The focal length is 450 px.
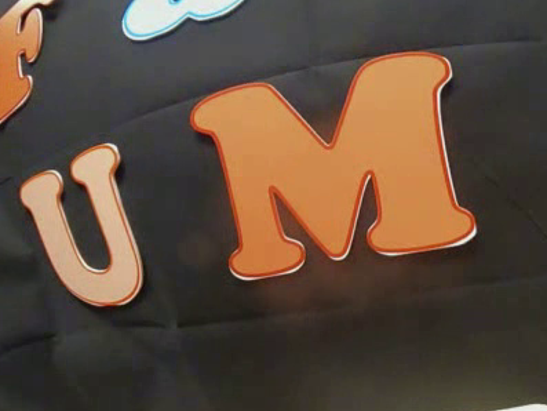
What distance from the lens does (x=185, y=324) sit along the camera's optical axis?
28.25 inches

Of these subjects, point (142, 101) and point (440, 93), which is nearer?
point (440, 93)

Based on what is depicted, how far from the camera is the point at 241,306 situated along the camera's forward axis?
67.8cm

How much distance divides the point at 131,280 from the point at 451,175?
1.779 ft

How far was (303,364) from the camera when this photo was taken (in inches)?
26.43

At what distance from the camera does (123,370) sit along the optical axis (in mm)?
778

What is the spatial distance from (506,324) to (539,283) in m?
0.089

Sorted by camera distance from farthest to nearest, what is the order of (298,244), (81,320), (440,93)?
(81,320)
(298,244)
(440,93)

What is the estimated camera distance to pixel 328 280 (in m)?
0.624

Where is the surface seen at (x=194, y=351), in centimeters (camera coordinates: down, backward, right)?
(27.5, -72.4, -14.7)

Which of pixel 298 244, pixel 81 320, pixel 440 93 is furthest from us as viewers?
pixel 81 320

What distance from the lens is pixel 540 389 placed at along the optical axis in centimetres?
56.5

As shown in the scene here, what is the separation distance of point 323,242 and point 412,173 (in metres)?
0.164

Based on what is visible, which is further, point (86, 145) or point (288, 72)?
point (86, 145)

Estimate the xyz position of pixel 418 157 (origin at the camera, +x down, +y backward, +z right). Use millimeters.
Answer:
(-74, -553, 184)

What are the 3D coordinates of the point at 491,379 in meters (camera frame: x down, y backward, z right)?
(0.311, -0.583, 0.338)

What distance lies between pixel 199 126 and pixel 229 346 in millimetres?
400

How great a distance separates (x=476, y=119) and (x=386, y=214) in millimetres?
189

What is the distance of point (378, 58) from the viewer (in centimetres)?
54.4

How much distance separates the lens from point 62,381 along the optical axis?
2.629 feet

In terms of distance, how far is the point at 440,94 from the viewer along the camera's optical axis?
0.531 metres

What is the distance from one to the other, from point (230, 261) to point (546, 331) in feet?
1.644
